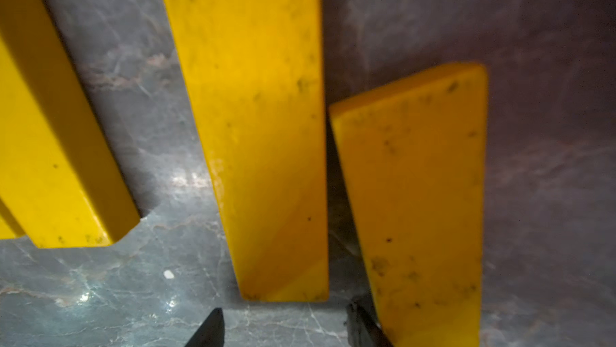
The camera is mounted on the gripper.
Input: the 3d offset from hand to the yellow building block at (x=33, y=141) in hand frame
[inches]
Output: left by 2.6 inches / up by 2.9 inches / back by 0.2 inches
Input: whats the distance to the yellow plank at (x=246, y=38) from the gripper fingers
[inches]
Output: 3.7 inches
